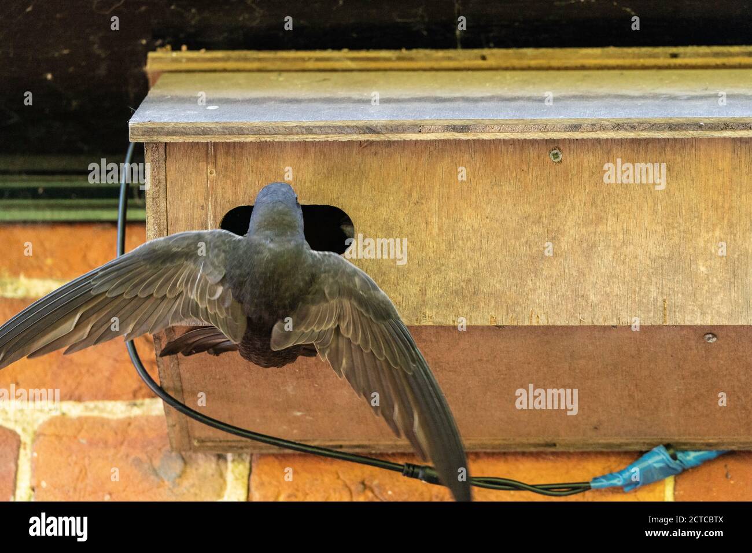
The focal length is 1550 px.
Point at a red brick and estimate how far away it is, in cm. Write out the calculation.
Position in the image: (405, 489)
Edges: (252, 480), (661, 483)
Size in pixels = √((661 − 252)² + (483 − 480)²) = 409 px
Physical size ≈ 21.0 cm
Depth = focal length × physical size ÷ size in pixels = 1550 × 21.0 ÷ 409 = 79.6 cm
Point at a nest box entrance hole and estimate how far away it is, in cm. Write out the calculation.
Position in the image: (314, 227)
Edges: (222, 217), (353, 231)
Size in pixels = √((353 − 222)² + (231 − 217)²) = 132 px
Physical size ≈ 6.5 cm
Depth = focal length × physical size ÷ size in pixels = 1550 × 6.5 ÷ 132 = 76.3 cm
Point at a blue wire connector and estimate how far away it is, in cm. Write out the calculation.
Position in the image: (653, 468)
Edges: (590, 486), (726, 452)
Size in pixels = √((726 − 590)² + (486 − 452)²) = 140 px
Physical size ≈ 6.9 cm
Depth = focal length × physical size ÷ size in pixels = 1550 × 6.9 ÷ 140 = 76.4 cm
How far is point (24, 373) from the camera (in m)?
0.819
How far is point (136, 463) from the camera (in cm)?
80.4
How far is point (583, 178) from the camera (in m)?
0.682
